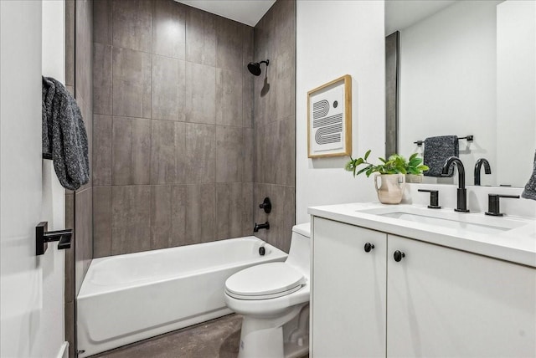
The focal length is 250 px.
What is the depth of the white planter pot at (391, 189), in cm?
123.7
